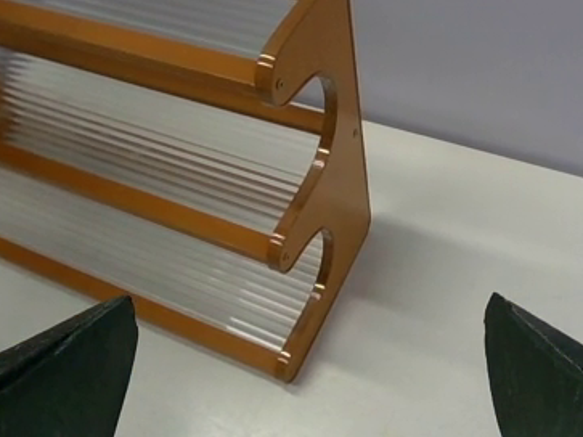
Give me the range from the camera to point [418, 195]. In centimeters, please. 66.3 centimeters
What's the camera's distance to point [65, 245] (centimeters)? 70.0 centimeters
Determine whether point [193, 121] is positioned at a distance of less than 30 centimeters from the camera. No
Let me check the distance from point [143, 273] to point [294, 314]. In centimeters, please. 16.9 centimeters
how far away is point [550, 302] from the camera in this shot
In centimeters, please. 57.1 centimeters
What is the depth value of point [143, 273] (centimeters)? 66.0 centimeters
